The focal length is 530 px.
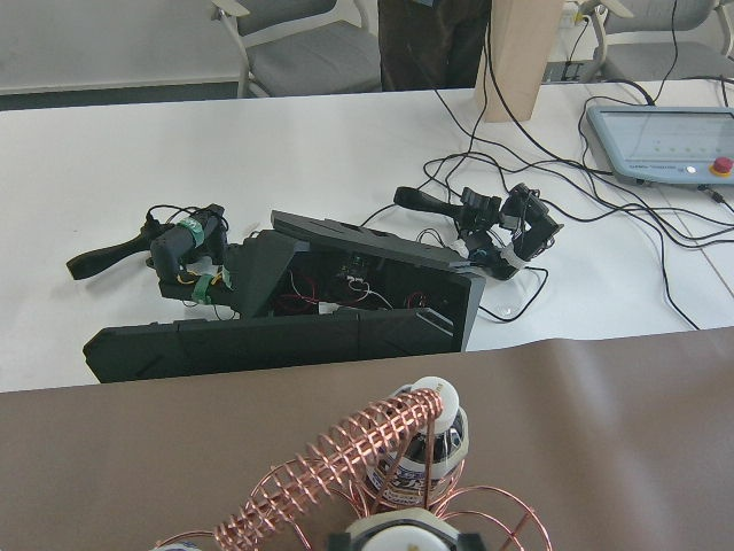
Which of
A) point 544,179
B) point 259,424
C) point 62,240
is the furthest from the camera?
point 544,179

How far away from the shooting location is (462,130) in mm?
1031

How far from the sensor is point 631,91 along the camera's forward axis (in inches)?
44.57

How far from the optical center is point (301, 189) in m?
0.910

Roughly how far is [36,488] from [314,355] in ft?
0.938

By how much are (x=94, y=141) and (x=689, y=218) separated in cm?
105.4

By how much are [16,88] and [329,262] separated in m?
2.273

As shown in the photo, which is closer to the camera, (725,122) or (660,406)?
(660,406)

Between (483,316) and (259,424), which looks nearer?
(259,424)

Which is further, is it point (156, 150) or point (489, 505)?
point (156, 150)

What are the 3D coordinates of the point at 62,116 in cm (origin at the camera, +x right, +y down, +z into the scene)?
(-58.9, -31.3, 102.7)

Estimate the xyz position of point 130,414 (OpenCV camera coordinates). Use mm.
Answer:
(-235, 135, 527)

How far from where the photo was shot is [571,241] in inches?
33.42

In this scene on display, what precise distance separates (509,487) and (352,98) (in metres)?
0.839

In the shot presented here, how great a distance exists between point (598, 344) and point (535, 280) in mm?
211

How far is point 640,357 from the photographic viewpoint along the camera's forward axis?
58.6cm

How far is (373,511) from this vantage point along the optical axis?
0.376m

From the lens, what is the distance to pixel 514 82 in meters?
0.988

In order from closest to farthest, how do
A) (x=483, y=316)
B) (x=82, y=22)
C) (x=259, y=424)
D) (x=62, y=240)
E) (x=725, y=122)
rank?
1. (x=259, y=424)
2. (x=483, y=316)
3. (x=62, y=240)
4. (x=725, y=122)
5. (x=82, y=22)

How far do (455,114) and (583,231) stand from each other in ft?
1.199

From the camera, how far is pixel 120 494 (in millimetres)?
478

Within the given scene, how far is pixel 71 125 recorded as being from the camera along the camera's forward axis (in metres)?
1.009

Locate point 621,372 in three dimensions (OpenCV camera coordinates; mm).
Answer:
(273, 101, 574)
